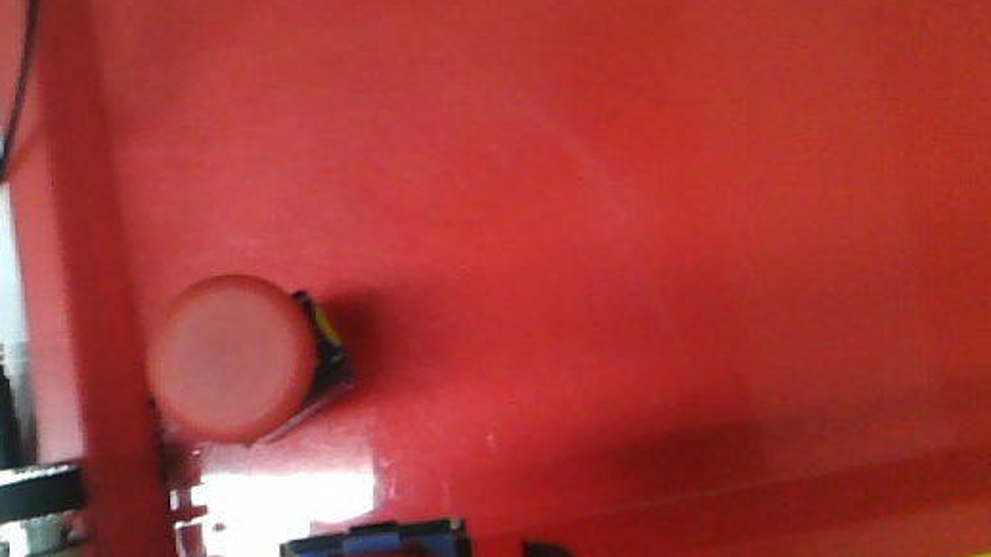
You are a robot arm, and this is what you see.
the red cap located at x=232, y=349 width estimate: 3.8 cm
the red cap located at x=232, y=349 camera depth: 21.3 cm
